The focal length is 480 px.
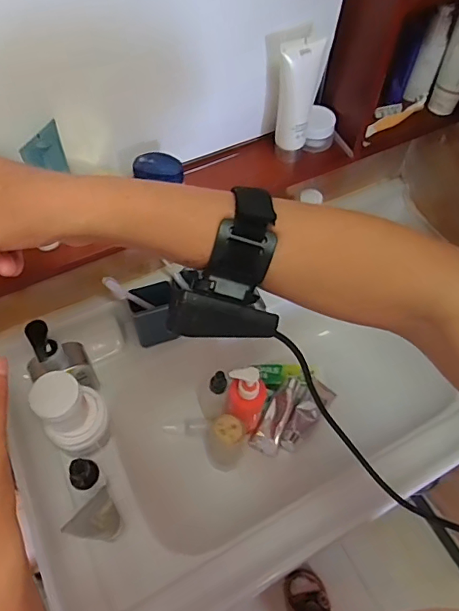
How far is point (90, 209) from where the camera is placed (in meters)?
0.269

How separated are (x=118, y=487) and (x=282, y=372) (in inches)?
14.08

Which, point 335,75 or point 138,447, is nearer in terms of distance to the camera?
point 335,75

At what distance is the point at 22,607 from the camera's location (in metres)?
0.279

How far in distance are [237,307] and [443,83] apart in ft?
1.935

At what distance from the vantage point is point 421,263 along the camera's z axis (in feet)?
0.934

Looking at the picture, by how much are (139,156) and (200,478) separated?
0.564m

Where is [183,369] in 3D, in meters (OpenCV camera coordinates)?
(-0.085, 0.115, 0.880)

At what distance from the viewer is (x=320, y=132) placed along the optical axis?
632 millimetres

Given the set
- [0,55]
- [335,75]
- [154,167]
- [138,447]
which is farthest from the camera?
[138,447]

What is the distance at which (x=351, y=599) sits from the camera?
132.3 cm

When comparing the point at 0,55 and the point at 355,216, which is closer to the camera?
the point at 355,216

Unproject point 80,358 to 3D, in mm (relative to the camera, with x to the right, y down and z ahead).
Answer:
(-215, 75, 693)

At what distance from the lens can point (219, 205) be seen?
28.2cm

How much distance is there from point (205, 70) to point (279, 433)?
1.960 ft

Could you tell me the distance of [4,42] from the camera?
0.411 metres

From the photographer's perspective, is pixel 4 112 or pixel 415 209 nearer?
pixel 4 112

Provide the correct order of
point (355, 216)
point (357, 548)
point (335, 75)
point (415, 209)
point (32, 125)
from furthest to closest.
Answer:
1. point (357, 548)
2. point (415, 209)
3. point (335, 75)
4. point (32, 125)
5. point (355, 216)

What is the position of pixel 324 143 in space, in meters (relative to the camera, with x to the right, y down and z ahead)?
(0.131, -0.226, 0.651)

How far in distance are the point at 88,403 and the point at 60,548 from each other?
179 mm

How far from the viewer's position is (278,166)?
63.8 cm

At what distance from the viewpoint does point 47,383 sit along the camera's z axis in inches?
24.15

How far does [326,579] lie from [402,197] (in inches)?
41.44
